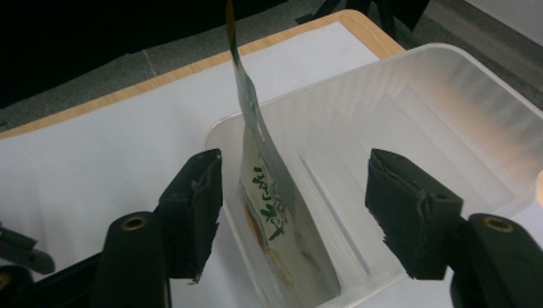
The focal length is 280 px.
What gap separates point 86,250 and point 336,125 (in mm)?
253

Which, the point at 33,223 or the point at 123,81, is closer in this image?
the point at 33,223

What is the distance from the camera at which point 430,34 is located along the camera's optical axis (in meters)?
1.41

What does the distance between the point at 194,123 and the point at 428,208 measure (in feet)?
0.92

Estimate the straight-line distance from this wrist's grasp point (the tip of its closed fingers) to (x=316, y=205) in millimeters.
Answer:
156

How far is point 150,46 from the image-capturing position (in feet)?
3.88

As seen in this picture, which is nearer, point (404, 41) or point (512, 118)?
point (512, 118)

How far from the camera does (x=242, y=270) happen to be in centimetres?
23.5

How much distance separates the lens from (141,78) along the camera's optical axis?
1.18 metres

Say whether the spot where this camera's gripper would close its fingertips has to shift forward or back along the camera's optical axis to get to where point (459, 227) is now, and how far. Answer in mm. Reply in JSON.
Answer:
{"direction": "back", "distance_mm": 44}

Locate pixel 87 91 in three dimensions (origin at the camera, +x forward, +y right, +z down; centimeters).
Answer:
(114.5, -75.9, -25.6)

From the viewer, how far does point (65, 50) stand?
1.03m

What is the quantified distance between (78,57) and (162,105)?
3.367ft

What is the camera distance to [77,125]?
315 millimetres

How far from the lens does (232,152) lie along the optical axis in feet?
0.72

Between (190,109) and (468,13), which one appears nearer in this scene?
(190,109)

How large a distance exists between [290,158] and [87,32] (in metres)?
1.12

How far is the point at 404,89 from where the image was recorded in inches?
10.35

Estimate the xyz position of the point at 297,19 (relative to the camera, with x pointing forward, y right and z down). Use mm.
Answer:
(1377, 133, -662)

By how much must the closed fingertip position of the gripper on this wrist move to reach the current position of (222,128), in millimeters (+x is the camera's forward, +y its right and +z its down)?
(85, -43, -24)

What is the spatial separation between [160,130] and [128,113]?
49 millimetres

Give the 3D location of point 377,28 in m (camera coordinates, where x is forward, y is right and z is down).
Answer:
(0.433, 0.166, -0.195)

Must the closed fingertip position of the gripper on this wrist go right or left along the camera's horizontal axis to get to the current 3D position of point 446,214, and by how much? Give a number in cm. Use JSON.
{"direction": "right", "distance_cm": 3.4}

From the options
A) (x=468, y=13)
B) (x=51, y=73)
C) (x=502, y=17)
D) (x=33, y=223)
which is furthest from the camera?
(x=468, y=13)

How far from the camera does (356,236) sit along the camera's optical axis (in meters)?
0.24

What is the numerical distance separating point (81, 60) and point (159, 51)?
0.31 metres

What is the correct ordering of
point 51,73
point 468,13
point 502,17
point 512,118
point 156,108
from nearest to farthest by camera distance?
point 512,118
point 156,108
point 51,73
point 502,17
point 468,13
